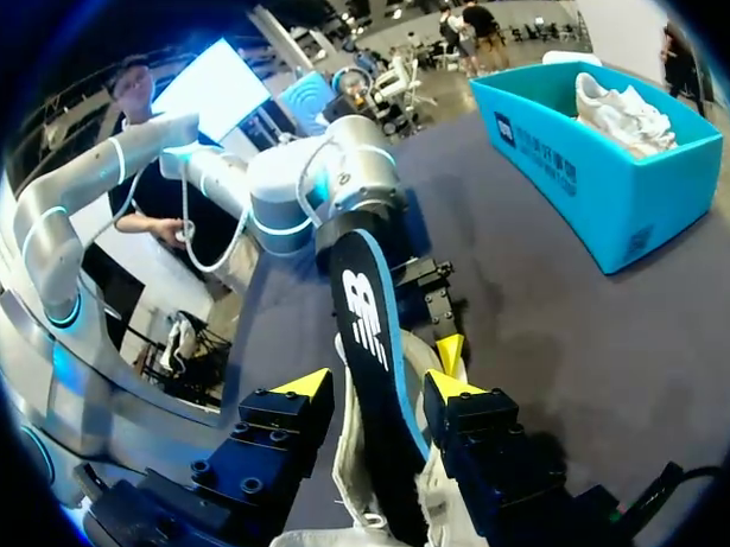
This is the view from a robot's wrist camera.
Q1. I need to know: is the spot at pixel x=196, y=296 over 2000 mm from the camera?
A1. Yes

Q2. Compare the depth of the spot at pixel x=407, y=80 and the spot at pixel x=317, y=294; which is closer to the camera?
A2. The spot at pixel x=317, y=294

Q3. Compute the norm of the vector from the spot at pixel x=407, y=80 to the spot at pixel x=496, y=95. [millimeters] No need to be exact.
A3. About 2731 mm

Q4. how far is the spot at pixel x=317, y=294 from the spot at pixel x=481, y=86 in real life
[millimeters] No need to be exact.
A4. About 446 mm

